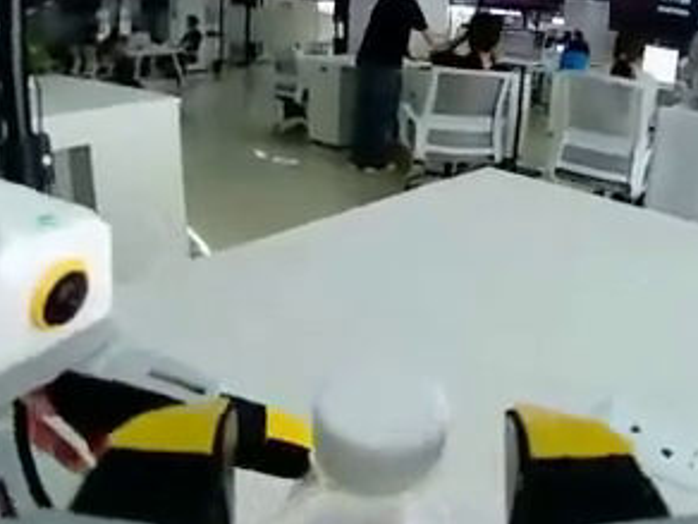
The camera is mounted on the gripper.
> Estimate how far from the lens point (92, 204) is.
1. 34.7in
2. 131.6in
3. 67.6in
3. 67.6in
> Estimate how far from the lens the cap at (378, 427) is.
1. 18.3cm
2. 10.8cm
2. 10.8cm
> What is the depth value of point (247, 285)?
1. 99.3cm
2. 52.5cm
2. 52.5cm
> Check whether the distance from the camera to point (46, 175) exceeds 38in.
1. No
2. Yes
1. No
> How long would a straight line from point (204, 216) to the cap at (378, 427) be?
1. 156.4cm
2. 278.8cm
2. 278.8cm
